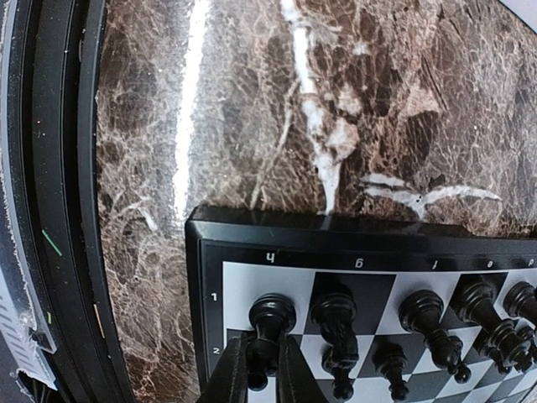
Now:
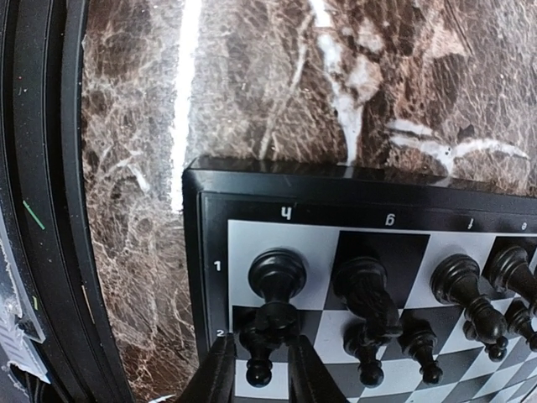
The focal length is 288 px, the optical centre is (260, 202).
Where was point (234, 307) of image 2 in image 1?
[228, 330]
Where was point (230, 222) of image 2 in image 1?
[224, 263]
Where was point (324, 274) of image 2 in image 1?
[303, 306]
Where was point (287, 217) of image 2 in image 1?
[271, 260]
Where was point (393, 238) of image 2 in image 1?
[362, 277]
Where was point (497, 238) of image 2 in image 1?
[462, 275]
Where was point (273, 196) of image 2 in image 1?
[260, 244]
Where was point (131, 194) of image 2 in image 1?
[141, 232]
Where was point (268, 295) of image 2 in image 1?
[255, 324]
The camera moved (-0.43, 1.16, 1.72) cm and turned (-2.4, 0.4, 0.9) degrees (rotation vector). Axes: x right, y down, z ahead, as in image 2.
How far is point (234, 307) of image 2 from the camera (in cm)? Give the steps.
In image 1: (228, 330)
Lens distortion: too large to triangulate
Depth ≈ 9.5 cm
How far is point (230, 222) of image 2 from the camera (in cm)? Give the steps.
In image 1: (224, 263)
Lens distortion: small
With the camera's turn undone = (224, 263) rotated by (2.4, -0.4, -0.9) degrees = (223, 251)
Shift in y = 251 - 222 = 29 px
Pixels from centre = 251 - 202 = 49 px
Depth = (focal length · move down - pixels from centre · move ahead) / shift = (288 · 1.16 - 49 · 1.72) / 29 = (334.08 - 84.28) / 29 = 249.8 / 29 = 8.6 cm
